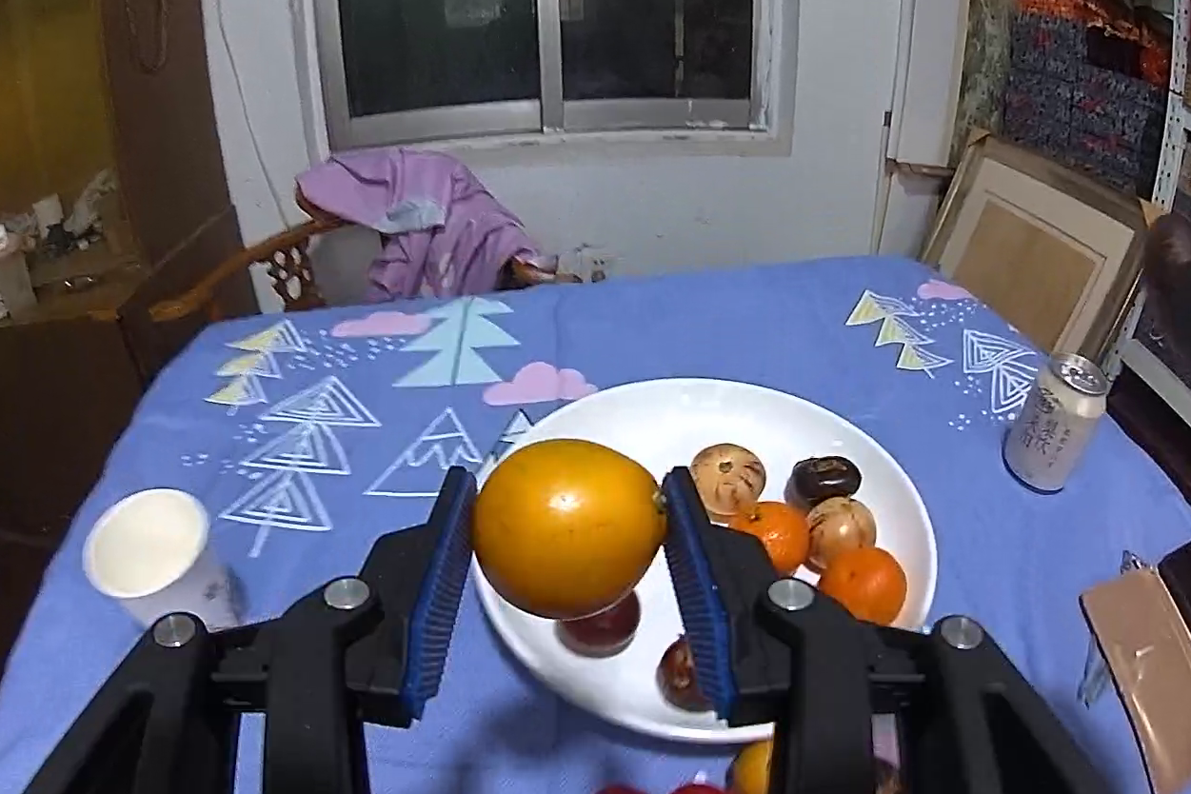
Query: Tell me how wide the yellow fruit at <566, 513> is.
A. 0.058 m
B. 0.035 m
Result: B.
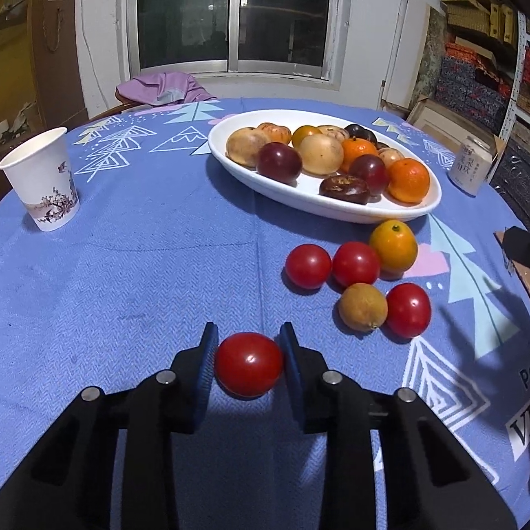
Query: Tell me how wide the red tomato at <248, 359> is.
A. 0.052 m
B. 0.029 m
Result: B.
